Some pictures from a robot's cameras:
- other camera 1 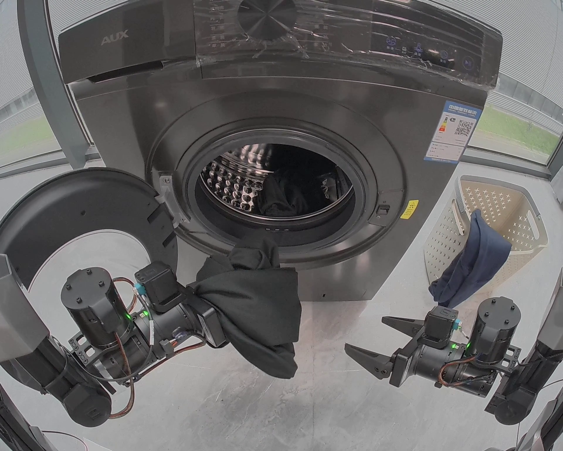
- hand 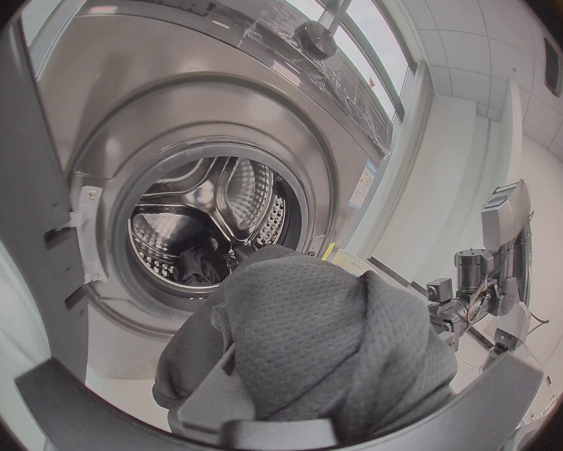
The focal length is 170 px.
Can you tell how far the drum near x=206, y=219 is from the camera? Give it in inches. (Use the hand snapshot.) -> 19.3
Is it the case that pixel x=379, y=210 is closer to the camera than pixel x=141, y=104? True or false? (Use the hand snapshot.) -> False.
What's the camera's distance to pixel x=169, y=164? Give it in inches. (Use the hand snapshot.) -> 5.8
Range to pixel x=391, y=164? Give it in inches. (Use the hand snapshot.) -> 63.4
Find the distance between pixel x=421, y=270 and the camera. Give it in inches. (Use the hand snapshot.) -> 72.5
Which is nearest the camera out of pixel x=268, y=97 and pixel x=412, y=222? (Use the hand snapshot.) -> pixel x=268, y=97
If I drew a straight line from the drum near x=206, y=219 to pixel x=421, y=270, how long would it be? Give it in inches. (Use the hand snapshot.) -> 104.4
